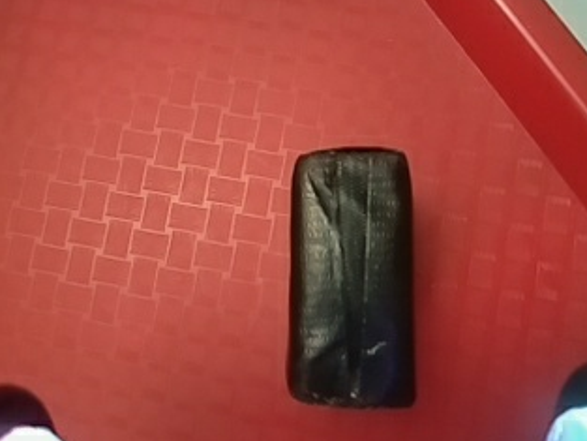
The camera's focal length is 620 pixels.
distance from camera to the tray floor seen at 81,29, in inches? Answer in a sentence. Seen from the camera, the tray floor seen at 81,29 lies at a depth of 6.5 in.
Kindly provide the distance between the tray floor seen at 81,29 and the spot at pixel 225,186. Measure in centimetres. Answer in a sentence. The distance separating the tray floor seen at 81,29 and the spot at pixel 225,186 is roughly 5.9 cm.
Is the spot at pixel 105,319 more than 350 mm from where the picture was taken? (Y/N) N.
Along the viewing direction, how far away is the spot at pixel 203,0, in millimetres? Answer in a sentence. Measured from the camera, the spot at pixel 203,0 is 165 mm away.
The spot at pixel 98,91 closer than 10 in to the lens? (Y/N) Y.
